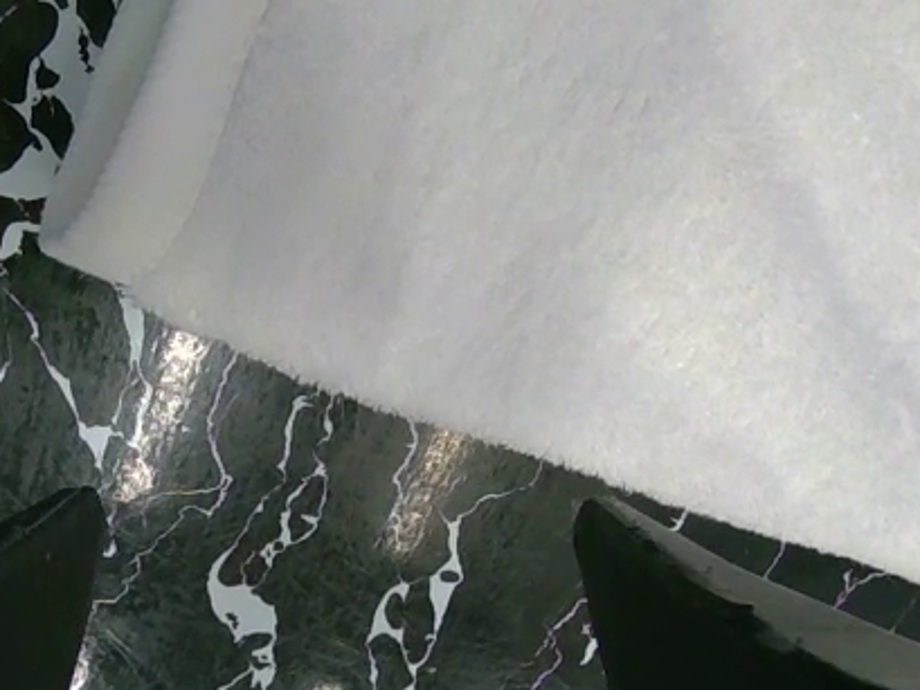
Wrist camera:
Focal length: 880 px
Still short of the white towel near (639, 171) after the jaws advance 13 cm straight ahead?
no

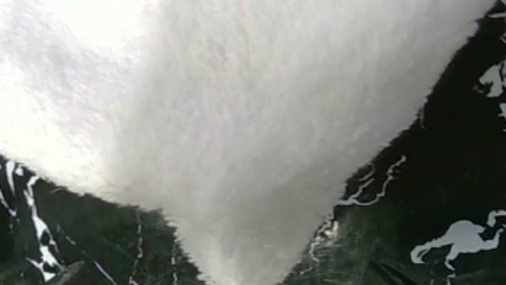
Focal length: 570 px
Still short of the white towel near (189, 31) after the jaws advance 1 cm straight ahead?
yes

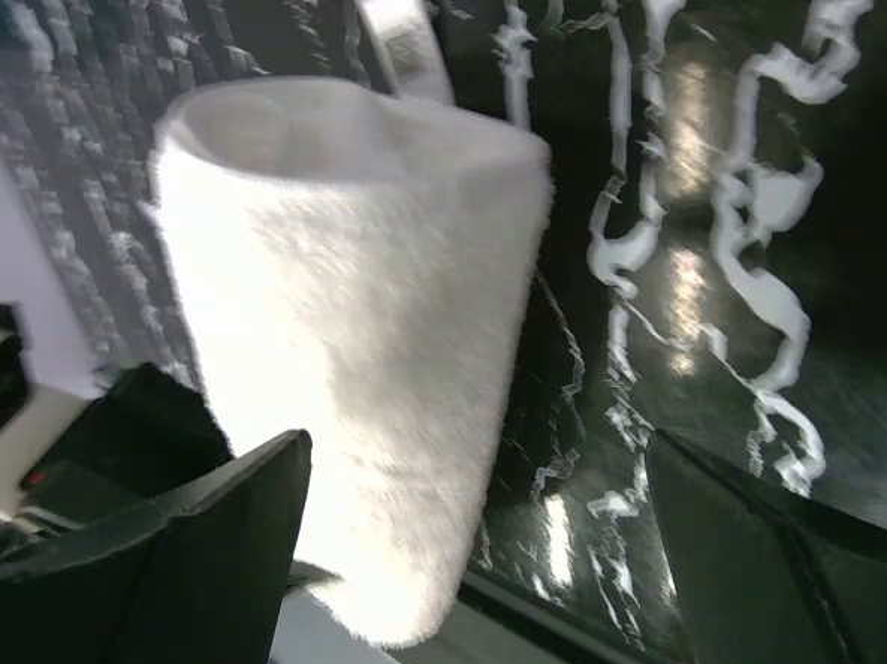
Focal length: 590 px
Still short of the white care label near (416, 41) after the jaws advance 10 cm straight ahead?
yes

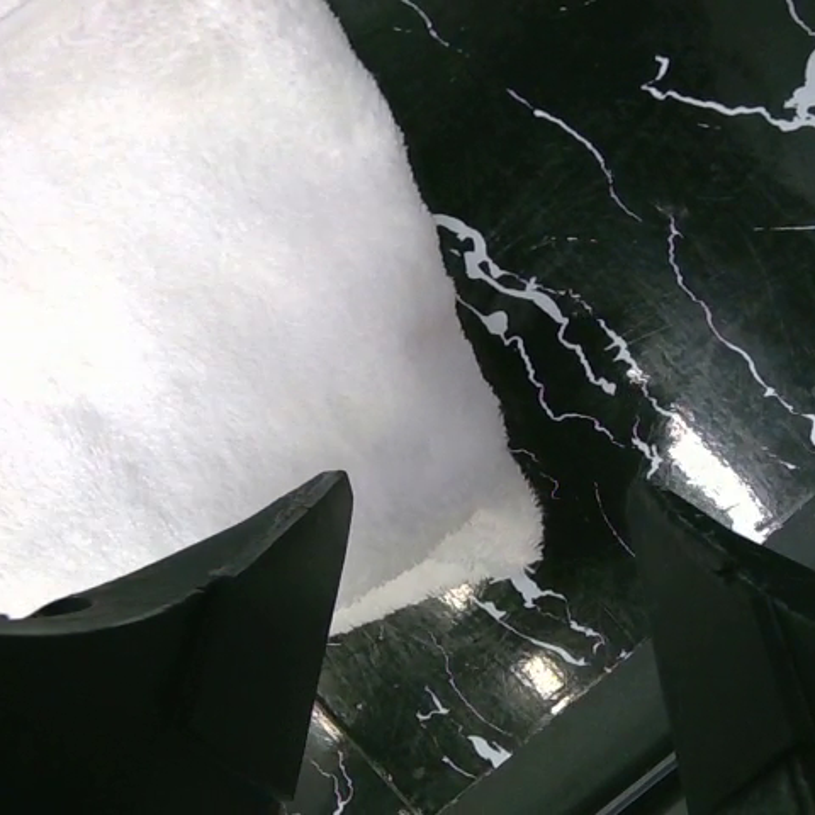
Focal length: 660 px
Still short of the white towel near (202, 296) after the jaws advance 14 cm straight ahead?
no

